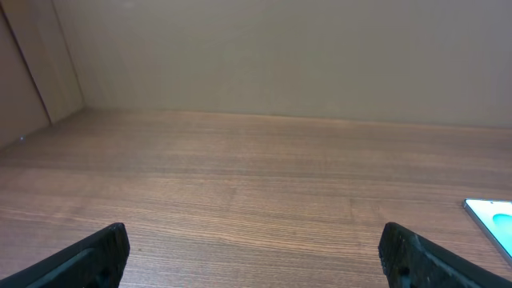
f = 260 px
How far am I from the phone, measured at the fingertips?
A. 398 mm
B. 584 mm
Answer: A
